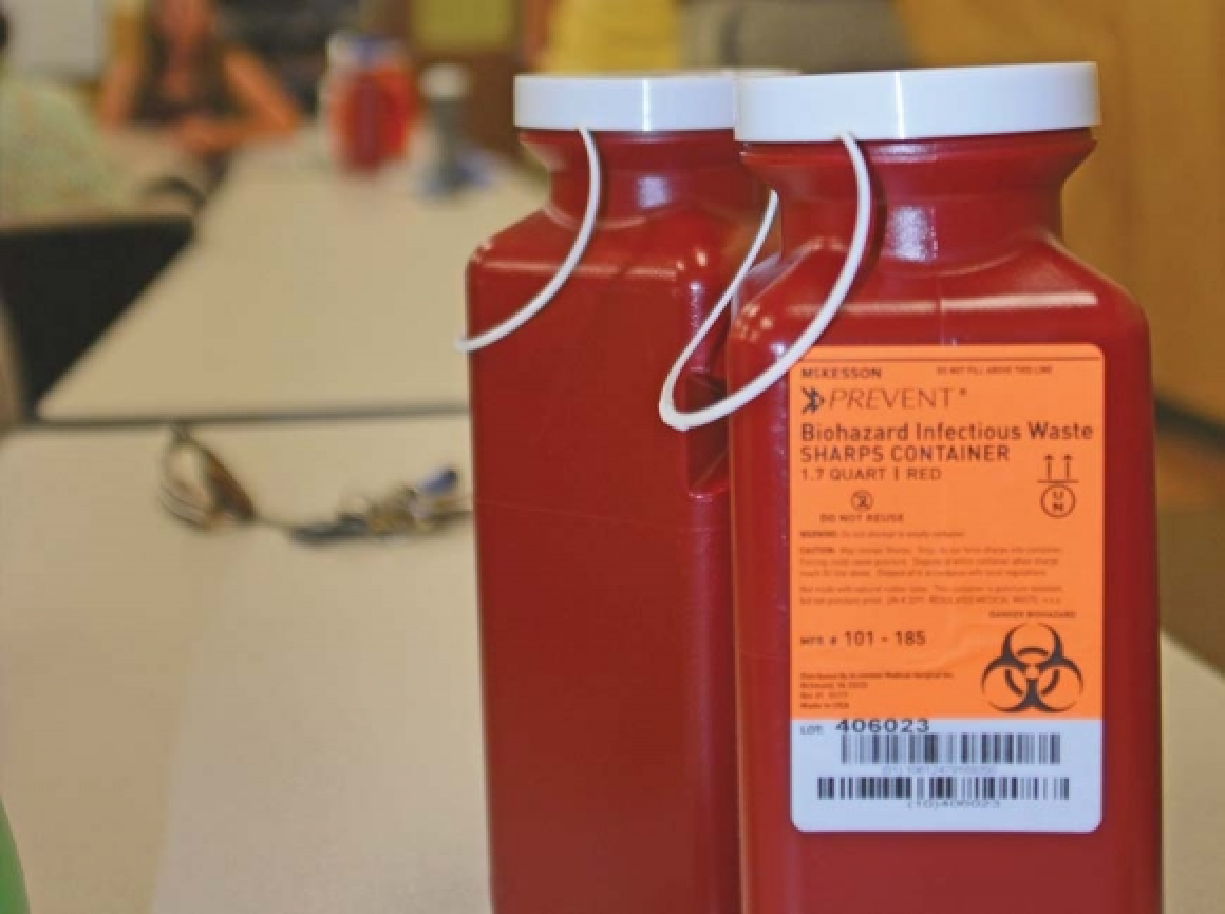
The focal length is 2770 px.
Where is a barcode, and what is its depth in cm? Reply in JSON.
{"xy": [945, 788], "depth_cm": 71.0}
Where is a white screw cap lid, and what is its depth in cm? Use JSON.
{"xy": [917, 102], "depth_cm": 69.8}
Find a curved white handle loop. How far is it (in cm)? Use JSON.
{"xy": [803, 338], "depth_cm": 69.4}
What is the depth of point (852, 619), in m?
0.710
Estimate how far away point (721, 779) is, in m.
0.773
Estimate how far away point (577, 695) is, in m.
0.798
